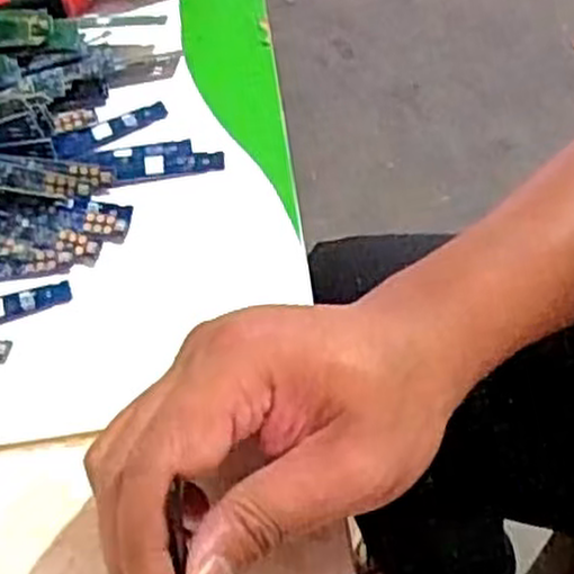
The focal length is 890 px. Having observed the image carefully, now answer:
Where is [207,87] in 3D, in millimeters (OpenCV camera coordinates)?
(-95, -242, 1059)

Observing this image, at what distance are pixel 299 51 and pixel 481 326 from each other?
108.5 cm

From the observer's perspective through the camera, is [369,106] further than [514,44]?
No

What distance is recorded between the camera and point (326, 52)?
1.355 m

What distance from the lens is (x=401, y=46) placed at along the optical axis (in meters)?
1.509

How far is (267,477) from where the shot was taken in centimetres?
27.7

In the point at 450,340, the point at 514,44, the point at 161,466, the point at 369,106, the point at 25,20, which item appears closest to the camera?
the point at 161,466

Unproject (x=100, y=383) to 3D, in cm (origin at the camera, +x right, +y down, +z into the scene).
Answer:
(-7.7, 3.9, 37.6)

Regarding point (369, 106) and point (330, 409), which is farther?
point (369, 106)

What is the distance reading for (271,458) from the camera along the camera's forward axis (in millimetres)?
286

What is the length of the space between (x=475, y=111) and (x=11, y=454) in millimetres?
1061

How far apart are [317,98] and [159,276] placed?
0.957m

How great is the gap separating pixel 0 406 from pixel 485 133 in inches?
40.90

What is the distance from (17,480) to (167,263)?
0.113m

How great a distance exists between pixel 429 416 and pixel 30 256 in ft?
0.668

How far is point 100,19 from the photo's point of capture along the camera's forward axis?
0.464 metres

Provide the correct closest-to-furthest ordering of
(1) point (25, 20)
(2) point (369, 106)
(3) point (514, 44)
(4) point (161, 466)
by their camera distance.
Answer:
(4) point (161, 466) < (1) point (25, 20) < (2) point (369, 106) < (3) point (514, 44)

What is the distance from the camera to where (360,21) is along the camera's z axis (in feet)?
4.721

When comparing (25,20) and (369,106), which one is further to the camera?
(369,106)

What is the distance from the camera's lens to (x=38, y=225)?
1.353ft

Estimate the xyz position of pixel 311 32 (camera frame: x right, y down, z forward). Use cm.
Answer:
(3.8, -39.9, 136.1)

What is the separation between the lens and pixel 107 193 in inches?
16.61

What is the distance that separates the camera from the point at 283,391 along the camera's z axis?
27.4cm
